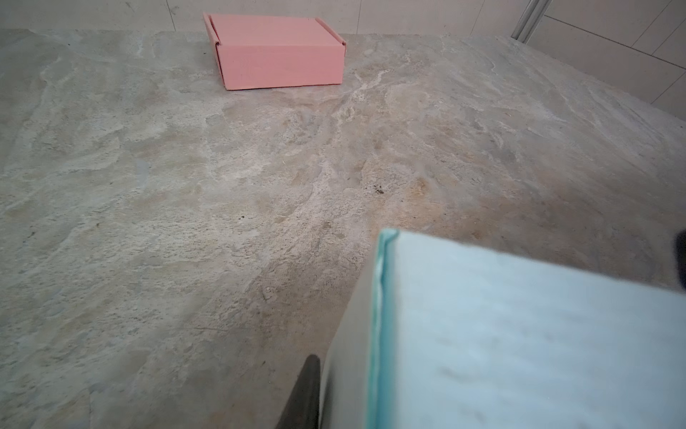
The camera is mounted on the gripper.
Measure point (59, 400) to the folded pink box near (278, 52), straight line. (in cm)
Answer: about 31.4 centimetres
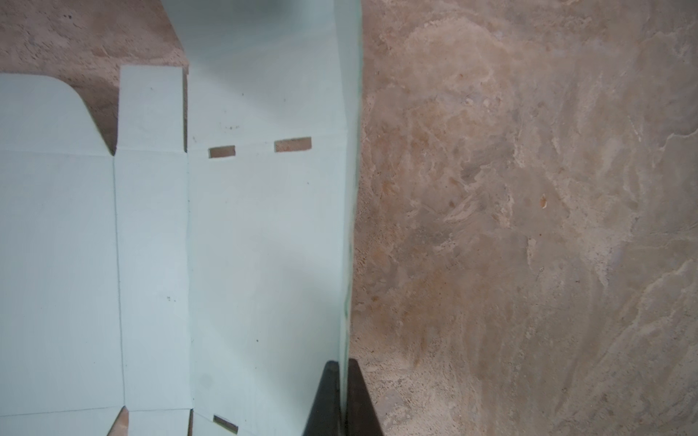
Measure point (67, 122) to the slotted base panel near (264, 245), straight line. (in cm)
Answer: about 14.4 centimetres
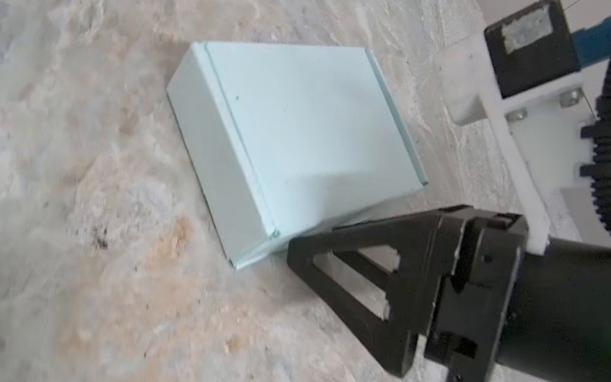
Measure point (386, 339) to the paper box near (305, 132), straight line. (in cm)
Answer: about 11.4 centimetres
